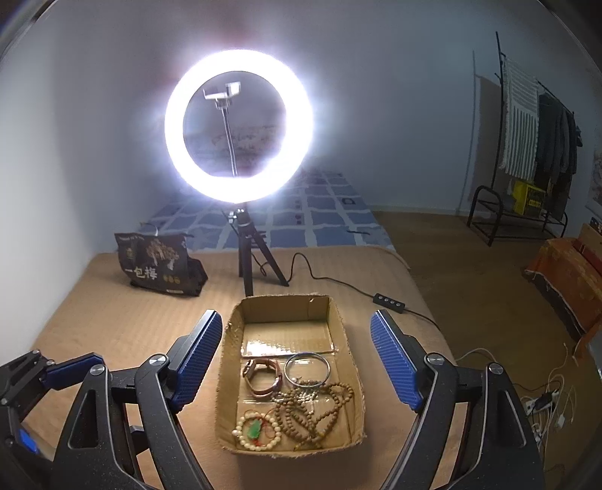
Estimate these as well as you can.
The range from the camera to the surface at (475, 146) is 136.7 centimeters.
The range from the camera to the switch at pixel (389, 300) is 44.2 centimeters.
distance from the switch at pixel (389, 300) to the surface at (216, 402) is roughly 37.0 centimeters
